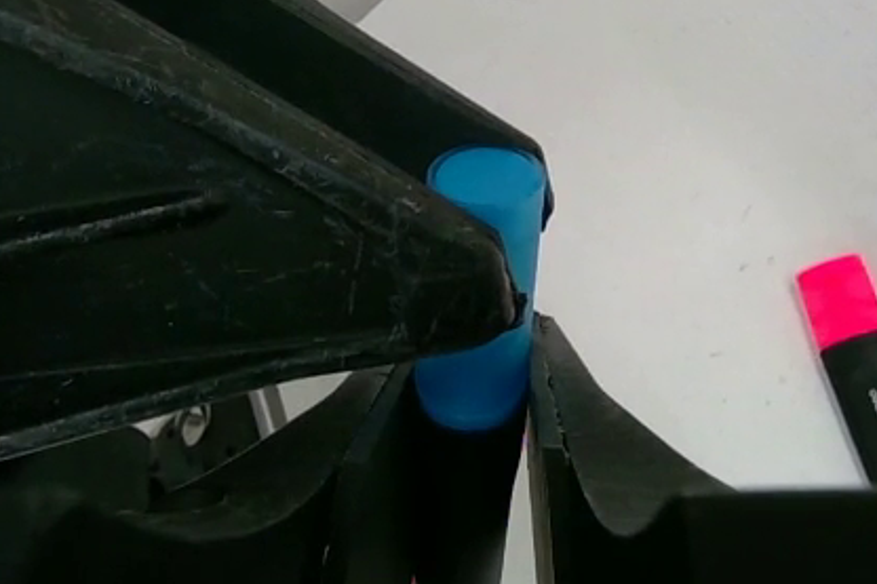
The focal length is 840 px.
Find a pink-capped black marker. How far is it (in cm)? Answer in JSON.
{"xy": [875, 393], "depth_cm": 28.8}
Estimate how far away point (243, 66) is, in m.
0.12
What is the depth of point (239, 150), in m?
0.09
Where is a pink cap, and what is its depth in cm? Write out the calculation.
Pixel: (844, 308)
Endpoints: (828, 262), (853, 336)
Span in the image = √((853 − 828)² + (336 − 262)²) = 78 px
Actual span ≈ 2.9 cm
Depth = focal length × actual span ÷ span in the image = 840 × 2.9 ÷ 78 = 31.2 cm
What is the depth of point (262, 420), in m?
0.47
